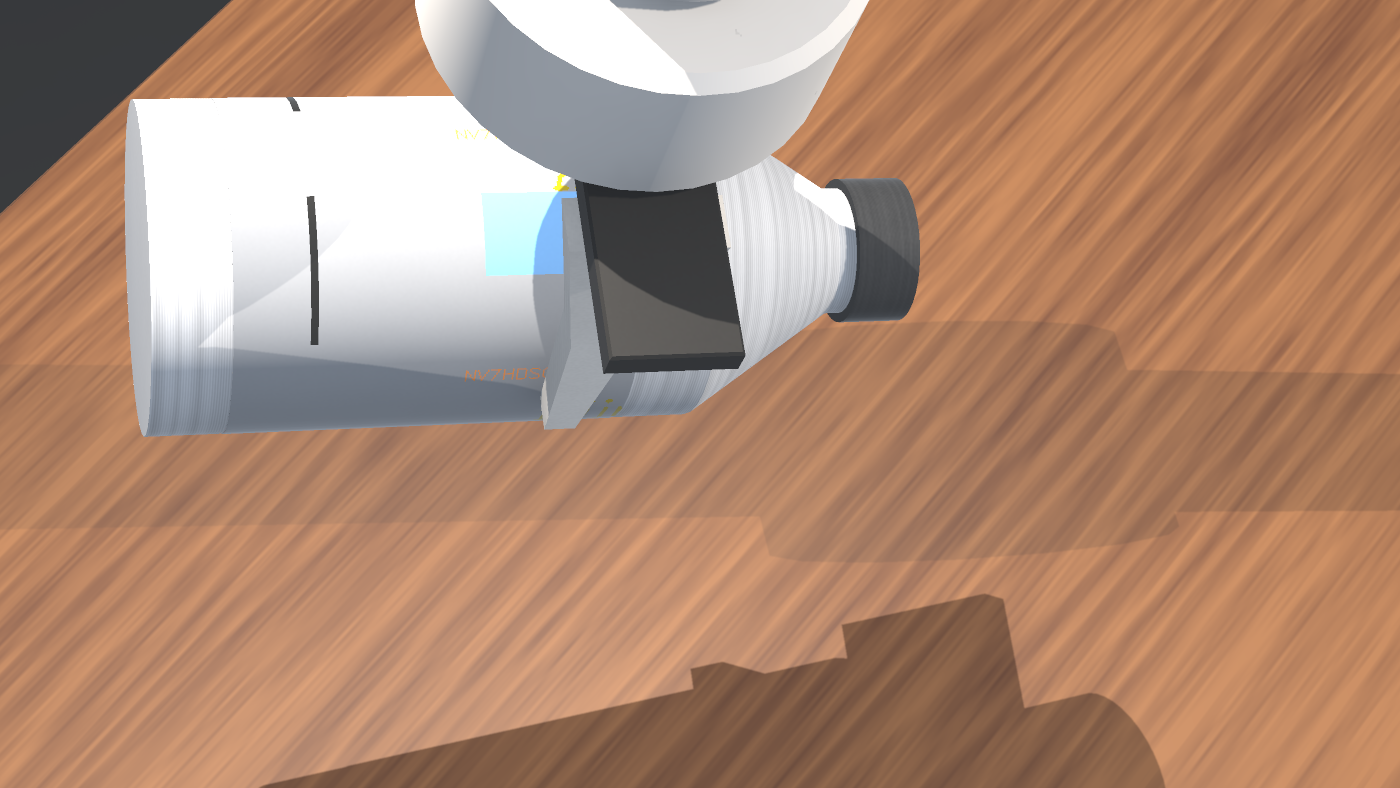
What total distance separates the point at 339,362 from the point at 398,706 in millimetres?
242

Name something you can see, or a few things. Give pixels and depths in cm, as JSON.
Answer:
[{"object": "bottle", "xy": [426, 267], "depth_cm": 50.1}]

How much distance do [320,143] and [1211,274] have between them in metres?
0.359

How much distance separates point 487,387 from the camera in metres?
0.517

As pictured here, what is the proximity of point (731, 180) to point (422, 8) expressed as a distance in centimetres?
9.8

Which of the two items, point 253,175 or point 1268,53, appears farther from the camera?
point 1268,53

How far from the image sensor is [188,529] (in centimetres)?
75.6

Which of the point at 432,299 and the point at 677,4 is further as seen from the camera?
the point at 432,299

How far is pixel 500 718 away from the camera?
28.53 inches

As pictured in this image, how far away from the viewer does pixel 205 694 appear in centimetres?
73.1

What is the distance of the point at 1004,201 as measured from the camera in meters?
0.801

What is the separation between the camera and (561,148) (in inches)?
17.09

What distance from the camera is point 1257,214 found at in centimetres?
79.5

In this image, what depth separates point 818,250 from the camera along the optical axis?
1.769 feet

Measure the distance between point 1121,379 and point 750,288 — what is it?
0.885ft

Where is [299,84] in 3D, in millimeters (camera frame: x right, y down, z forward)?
(-125, -96, 831)

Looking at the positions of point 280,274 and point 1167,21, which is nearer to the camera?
point 280,274

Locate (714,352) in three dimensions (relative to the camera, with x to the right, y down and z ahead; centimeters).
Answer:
(0.2, -0.7, 43.6)
